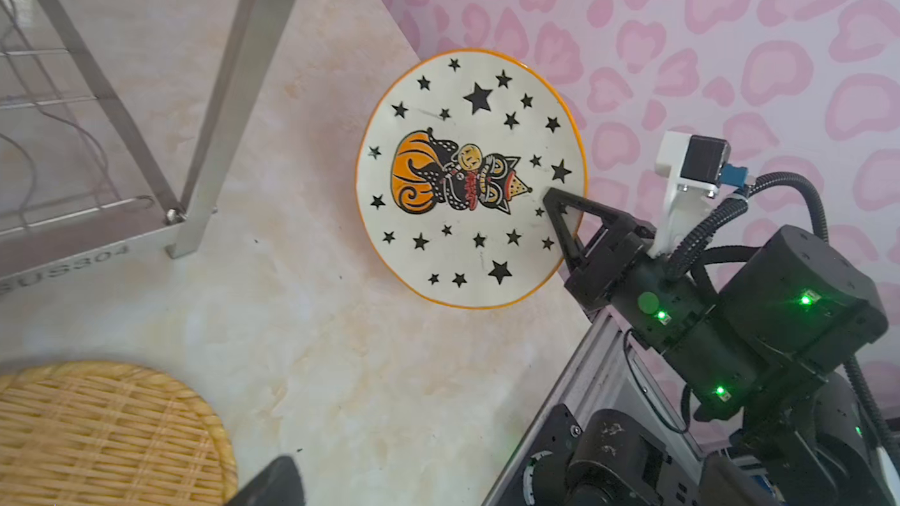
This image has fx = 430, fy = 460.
What about the yellow woven plate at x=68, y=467, within 20 cm of the jaw tips? (Y/N)
N

What about the dish rack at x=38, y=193, within 70 cm of the jaw tips? (Y/N)
Y

